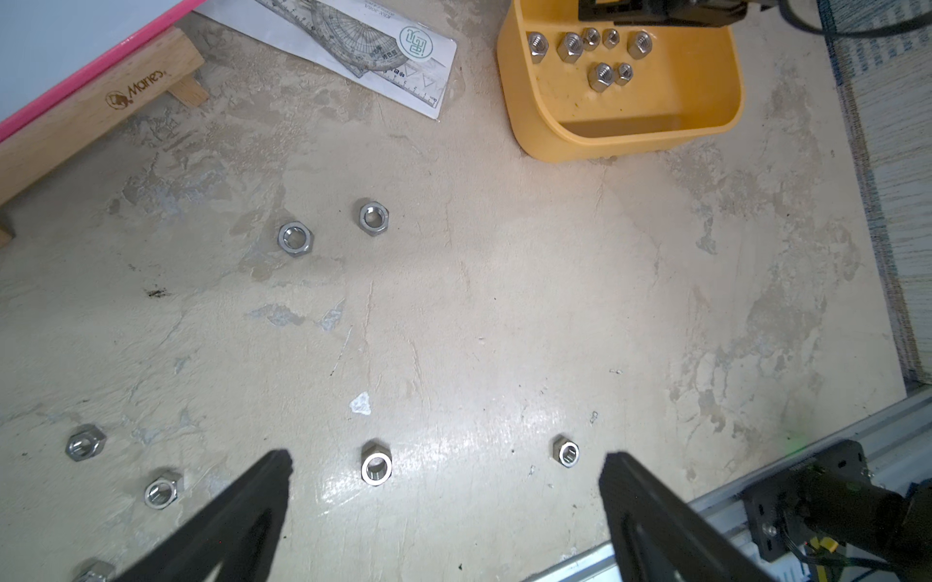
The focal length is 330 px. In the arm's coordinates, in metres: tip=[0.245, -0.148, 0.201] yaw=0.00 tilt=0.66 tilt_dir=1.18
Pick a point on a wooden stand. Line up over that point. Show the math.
Wooden stand: at (157, 69)
Where the gripper would land: (389, 379)
Offset right in the image ≈ -0.149 m
Offset up in the image ≈ 0.186 m
Image right, in the arm's axes = (cos(yaw), sin(yaw)) = (cos(0.00), sin(0.00)) = (1.000, 0.000)
Image up, in the arm's axes = (-sin(yaw), cos(yaw)) = (0.000, 1.000)
Move = offset right × image right + offset up × image up = -0.149 × (1.000, 0.000) + 0.186 × (0.000, 1.000) = (-0.149, 0.186) m
New position = tip + move = (0.245, -0.148) + (-0.149, 0.186) = (0.096, 0.038) m
Length of the move = √((-0.149)² + 0.186²) = 0.238 m
Already lined up (within 0.02 m)? 0.238 ≥ 0.02, so no
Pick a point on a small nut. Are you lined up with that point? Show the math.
Small nut: at (571, 45)
Where the gripper would land: (389, 379)
Offset right in the image ≈ 0.178 m
Offset up in the image ≈ 0.313 m
Image right, in the arm's axes = (cos(yaw), sin(yaw)) = (cos(0.00), sin(0.00)) = (1.000, 0.000)
Image up, in the arm's axes = (-sin(yaw), cos(yaw)) = (0.000, 1.000)
Move = offset right × image right + offset up × image up = 0.178 × (1.000, 0.000) + 0.313 × (0.000, 1.000) = (0.178, 0.313) m
New position = tip + move = (0.245, -0.148) + (0.178, 0.313) = (0.423, 0.165) m
Length of the move = √(0.178² + 0.313²) = 0.360 m
Lined up (within 0.02 m)? 0.360 ≥ 0.02, so no
